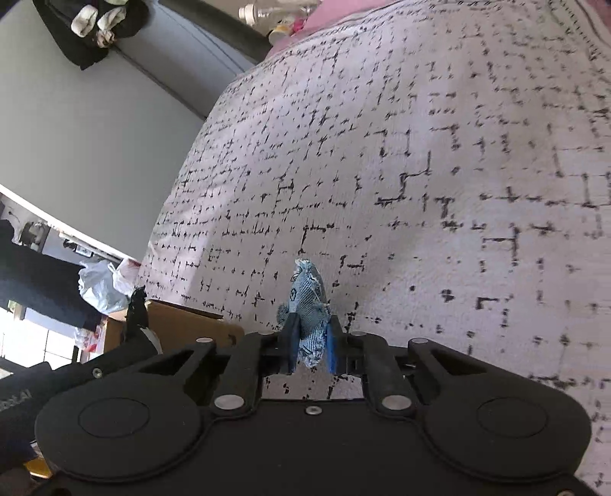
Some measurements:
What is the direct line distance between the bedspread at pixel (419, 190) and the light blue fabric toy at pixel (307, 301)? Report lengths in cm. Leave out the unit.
11.7

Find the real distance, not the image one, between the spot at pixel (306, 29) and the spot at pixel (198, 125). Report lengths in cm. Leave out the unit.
123.0

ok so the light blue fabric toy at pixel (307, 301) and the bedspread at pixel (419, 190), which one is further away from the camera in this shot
bedspread

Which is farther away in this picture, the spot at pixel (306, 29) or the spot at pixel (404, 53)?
spot at pixel (306, 29)

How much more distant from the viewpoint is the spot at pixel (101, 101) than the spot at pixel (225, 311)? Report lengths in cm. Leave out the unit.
71.8

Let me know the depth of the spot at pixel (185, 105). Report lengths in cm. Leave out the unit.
140.8

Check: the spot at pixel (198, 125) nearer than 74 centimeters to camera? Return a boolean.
false

